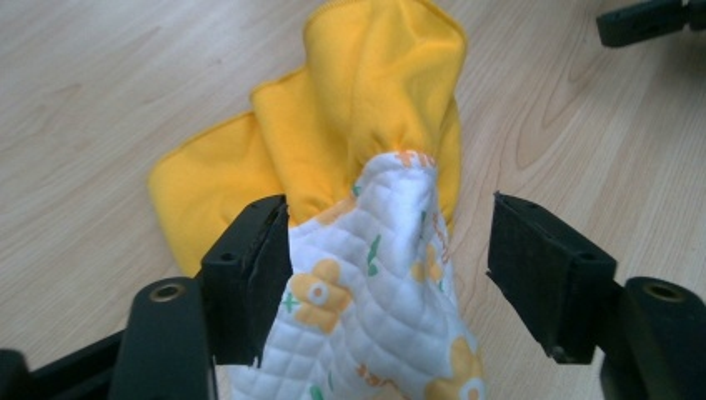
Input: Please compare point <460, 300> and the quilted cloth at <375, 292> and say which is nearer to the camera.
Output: the quilted cloth at <375, 292>
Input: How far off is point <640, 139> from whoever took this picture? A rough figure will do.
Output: roughly 23 cm
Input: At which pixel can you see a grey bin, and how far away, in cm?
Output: not found
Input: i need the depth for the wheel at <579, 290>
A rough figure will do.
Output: not in view
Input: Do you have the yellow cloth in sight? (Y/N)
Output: Y
